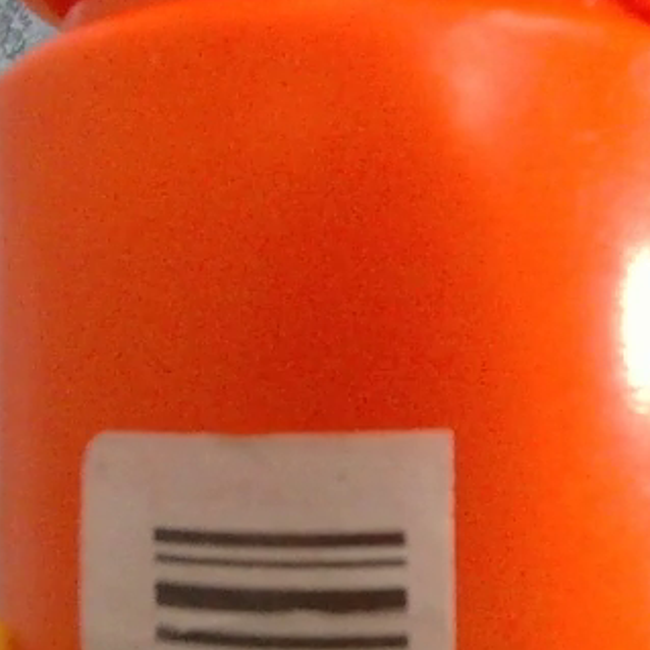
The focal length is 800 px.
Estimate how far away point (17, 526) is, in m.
0.051
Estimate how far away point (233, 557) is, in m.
0.045
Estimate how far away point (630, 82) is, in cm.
4.7
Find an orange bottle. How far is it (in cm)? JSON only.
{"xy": [355, 239], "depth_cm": 4.3}
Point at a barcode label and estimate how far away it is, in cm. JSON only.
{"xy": [269, 626], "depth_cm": 4.5}
